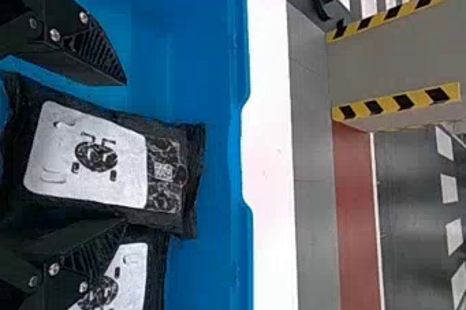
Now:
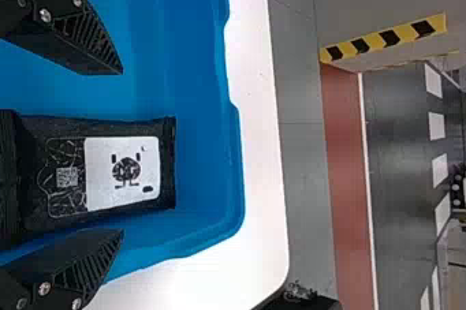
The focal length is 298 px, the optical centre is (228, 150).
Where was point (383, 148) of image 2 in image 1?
[395, 210]
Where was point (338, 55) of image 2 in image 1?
[351, 114]
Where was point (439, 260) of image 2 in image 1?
out of view
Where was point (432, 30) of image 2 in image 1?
[446, 98]
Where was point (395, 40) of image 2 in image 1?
[409, 104]
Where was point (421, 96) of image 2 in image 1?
[432, 158]
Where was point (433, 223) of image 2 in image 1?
[450, 295]
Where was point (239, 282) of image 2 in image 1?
out of view
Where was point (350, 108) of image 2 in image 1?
[361, 167]
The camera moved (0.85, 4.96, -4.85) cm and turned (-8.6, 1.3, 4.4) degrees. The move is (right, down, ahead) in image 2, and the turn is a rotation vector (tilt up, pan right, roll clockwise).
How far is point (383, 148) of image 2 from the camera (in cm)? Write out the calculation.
Match in image 1: (395, 210)
Lens distortion: small
Without the rotation = (395, 210) rotated by (8.6, -1.3, -4.4) degrees = (386, 152)
Parallax in y = 152 - 148 = 4 px, too small to triangulate
Depth by eye ~ 342.9 cm
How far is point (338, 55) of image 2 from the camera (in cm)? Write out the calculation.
Match in image 1: (351, 114)
Lens distortion: small
Without the rotation = (351, 114) rotated by (8.6, -1.3, -4.4) degrees = (342, 59)
Parallax in x = 342 - 338 = 4 px, too small to triangulate
Depth by eye ~ 220.9 cm
